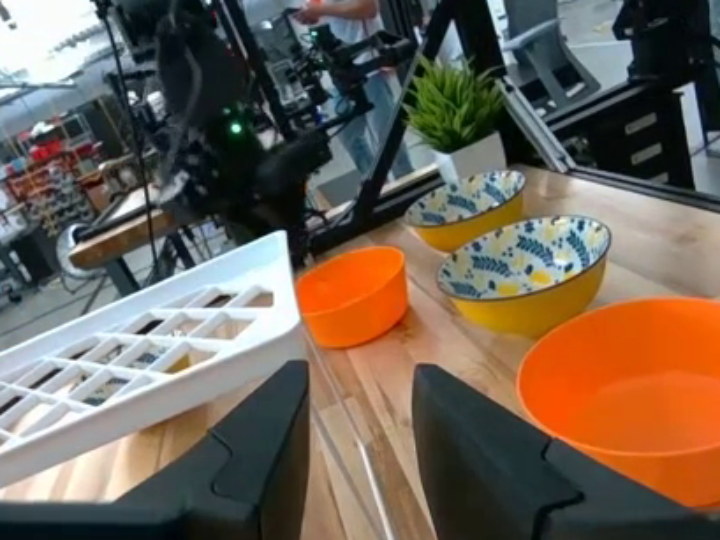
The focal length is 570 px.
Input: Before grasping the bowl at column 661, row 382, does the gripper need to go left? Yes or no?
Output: No.
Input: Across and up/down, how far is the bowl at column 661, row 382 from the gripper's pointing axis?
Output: 18.0 cm to the right; 9.9 cm down.
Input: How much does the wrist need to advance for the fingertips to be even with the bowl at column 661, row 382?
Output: Approximately 18.5 cm.
